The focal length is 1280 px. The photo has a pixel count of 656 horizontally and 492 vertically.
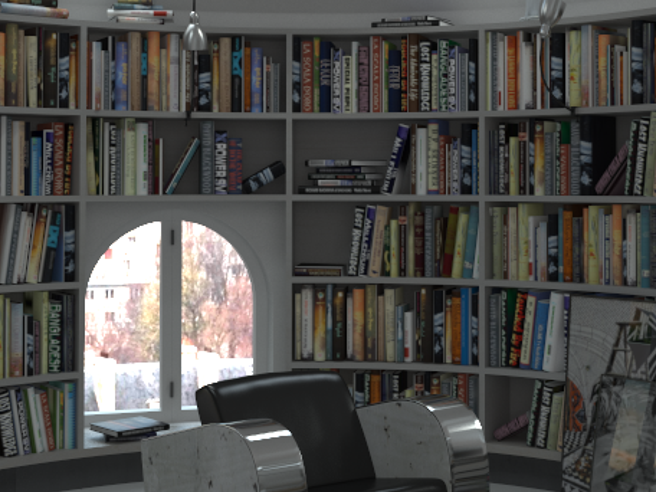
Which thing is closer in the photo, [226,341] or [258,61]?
[258,61]

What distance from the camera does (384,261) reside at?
5924mm

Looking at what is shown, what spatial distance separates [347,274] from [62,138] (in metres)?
1.42

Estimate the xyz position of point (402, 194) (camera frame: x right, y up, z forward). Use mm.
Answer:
(341, 235, 5844)

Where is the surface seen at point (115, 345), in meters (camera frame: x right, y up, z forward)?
(-5.12, -2.39, 31.62)

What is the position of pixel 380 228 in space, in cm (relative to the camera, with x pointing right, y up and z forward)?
(24, 8, 591)

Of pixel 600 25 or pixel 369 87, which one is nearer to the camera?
pixel 600 25

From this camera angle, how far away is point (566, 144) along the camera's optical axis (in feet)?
18.0

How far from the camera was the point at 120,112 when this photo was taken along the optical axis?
5743 millimetres

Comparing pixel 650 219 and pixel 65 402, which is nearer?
pixel 650 219

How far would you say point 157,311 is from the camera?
32.2 metres

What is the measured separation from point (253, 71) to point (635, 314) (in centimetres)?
207

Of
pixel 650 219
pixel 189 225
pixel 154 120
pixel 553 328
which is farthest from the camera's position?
pixel 189 225

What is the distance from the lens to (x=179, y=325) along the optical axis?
6.33 m

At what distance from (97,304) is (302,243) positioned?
25.8m

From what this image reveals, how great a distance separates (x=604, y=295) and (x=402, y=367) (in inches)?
40.5

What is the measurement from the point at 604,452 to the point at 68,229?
2.49 m

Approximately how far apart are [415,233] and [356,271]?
0.33 m

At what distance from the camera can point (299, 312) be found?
5979 mm

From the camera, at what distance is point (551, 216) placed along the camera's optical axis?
18.3 feet

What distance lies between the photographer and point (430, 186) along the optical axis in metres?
5.86

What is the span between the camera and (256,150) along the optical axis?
245 inches

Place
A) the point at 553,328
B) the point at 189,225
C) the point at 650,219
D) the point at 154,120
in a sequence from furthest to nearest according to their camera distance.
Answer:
the point at 189,225 → the point at 154,120 → the point at 553,328 → the point at 650,219
